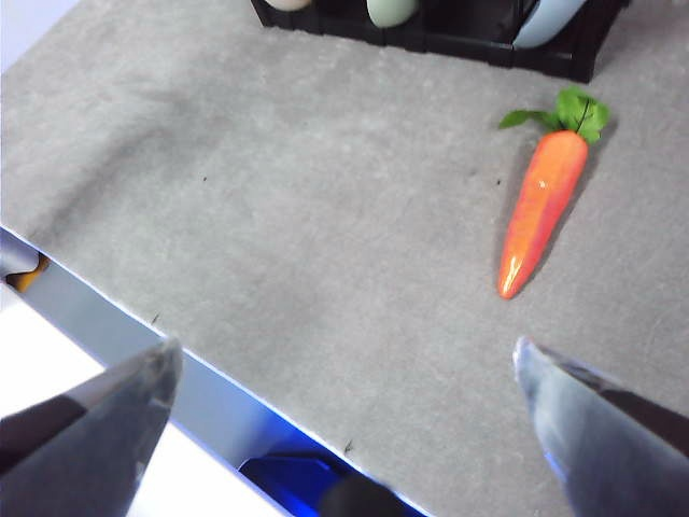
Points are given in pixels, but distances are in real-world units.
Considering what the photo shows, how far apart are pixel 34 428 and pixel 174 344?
0.042m

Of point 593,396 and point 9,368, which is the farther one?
point 9,368

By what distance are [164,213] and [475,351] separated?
1.124 feet

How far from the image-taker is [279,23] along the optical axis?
600 millimetres

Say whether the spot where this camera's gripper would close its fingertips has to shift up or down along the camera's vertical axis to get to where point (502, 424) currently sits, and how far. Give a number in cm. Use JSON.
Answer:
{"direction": "down", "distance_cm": 8.6}

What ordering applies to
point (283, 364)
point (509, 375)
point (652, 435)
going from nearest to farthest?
point (652, 435), point (509, 375), point (283, 364)

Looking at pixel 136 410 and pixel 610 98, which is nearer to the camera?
pixel 136 410

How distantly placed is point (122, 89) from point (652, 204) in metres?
0.615

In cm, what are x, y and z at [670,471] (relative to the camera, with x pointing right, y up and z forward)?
(5.3, -3.6, 8.0)

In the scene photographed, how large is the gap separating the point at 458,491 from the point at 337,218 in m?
0.241

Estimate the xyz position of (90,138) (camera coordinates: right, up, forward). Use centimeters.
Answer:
(-32.4, 14.6, 60.2)

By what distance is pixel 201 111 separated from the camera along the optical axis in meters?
0.569

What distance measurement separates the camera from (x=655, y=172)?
37.9 centimetres

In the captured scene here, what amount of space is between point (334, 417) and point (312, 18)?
44.8cm

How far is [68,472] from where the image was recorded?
85mm

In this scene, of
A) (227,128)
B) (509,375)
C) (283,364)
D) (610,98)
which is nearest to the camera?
(509,375)

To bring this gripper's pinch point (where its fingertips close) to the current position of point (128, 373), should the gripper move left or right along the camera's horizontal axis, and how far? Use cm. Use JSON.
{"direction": "left", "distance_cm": 4.8}

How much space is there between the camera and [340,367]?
37.4 cm

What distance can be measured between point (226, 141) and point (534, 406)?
0.477 metres

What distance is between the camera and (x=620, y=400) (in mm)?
98

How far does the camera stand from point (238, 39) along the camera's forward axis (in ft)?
2.026

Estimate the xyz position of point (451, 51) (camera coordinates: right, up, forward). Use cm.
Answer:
(10.0, 20.9, 49.4)

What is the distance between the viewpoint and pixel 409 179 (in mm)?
441

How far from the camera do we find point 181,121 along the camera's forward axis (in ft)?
1.870

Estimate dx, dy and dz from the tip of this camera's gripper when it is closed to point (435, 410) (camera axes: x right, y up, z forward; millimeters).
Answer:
(58, -82, 207)

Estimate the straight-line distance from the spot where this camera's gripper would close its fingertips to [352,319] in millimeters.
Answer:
259

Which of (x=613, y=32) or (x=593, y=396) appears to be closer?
(x=593, y=396)
